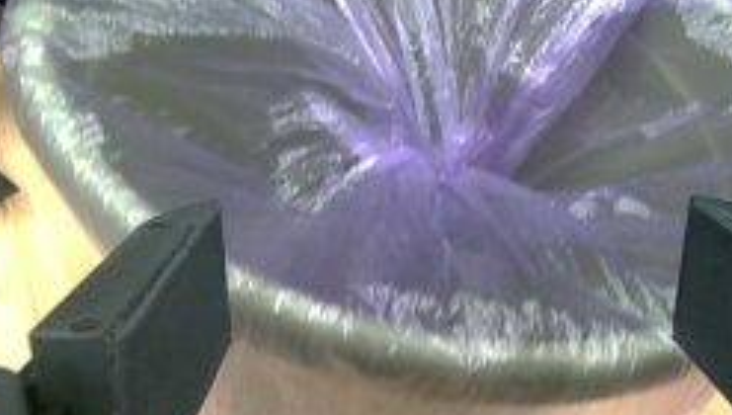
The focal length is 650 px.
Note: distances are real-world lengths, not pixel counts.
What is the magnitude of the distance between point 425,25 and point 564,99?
5.8 centimetres

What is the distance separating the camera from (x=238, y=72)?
0.617ft

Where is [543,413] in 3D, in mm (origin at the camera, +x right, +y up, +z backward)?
(34, -39, -121)

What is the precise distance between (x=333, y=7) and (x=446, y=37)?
0.045 metres

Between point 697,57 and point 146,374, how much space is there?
20.5 centimetres

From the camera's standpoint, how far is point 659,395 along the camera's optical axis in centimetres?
11.7

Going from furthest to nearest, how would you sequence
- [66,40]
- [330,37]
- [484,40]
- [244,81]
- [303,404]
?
[484,40]
[330,37]
[244,81]
[66,40]
[303,404]

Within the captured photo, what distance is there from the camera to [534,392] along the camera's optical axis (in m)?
0.116

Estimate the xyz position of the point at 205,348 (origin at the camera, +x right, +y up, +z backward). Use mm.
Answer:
(-21, -19, -88)

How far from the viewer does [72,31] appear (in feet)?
0.494

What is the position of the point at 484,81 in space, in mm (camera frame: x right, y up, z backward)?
(44, 47, -238)

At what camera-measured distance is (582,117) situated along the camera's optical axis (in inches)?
9.25

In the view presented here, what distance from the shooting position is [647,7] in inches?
8.78

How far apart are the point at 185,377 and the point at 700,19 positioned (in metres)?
0.207

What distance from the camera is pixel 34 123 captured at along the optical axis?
0.133m

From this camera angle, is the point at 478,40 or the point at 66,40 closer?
the point at 66,40

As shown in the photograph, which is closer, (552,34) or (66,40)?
(66,40)

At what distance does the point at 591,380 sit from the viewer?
0.384ft

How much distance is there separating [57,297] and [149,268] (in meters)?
0.276

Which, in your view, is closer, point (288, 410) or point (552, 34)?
point (288, 410)

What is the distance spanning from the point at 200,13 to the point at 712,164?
0.517 ft

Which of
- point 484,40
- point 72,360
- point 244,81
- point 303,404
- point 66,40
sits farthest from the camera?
point 484,40

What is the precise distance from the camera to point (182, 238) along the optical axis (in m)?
0.084
